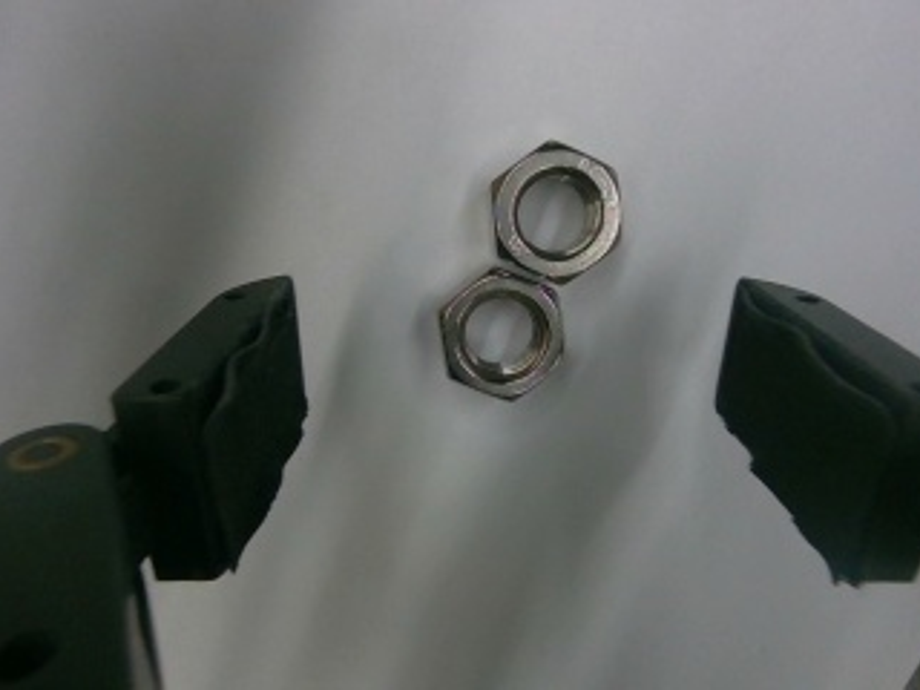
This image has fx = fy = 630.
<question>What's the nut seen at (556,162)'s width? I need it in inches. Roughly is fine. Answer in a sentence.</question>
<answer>From the image, the width of the nut seen at (556,162) is estimated at 1 in.</answer>
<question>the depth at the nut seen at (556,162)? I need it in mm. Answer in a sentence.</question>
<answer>The nut seen at (556,162) is at a depth of 104 mm.</answer>
